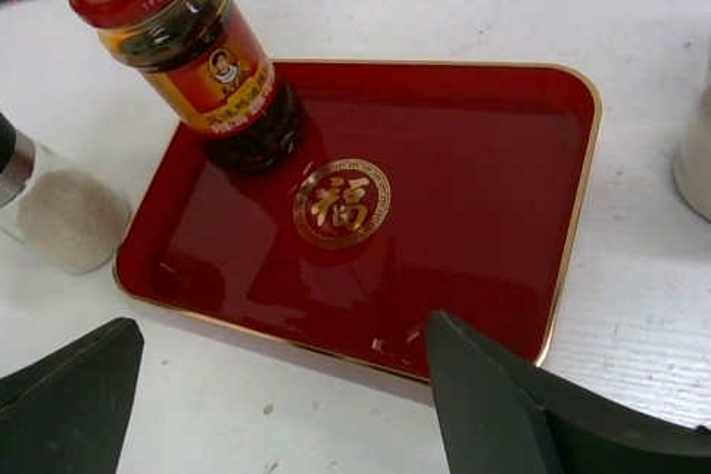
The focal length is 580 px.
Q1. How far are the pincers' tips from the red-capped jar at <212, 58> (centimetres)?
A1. ~16.6cm

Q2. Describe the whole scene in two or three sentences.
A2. A shiny red tray with a gold rim and a round gold emblem with a Chinese character lies on a worn white surface, and a glass jar of dark sauce stands at its upper left corner. To the left is a clear container of pale grains with a dark and silvery top, and part of a pale rounded object shows at the right edge. Two dark gripper fingers reach in from the bottom.

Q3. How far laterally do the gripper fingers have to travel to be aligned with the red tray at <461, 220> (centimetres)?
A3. 8.4cm to the right

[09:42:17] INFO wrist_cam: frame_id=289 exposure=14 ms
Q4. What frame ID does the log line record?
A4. The log line records frame ID 289.

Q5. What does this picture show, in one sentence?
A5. It shows a gripper's view of a glossy red tray on a white surface, with a jar of dark sauce at one corner and a container of pale grains beside it.

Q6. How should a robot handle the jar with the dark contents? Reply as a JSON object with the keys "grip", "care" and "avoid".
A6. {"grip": "hold it firmly around the body", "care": "lift slowly and keep it upright, as it looks like glass", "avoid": "squeezing too hard or lifting it by the lid alone"}

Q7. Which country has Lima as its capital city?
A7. Lima is the capital of Peru.

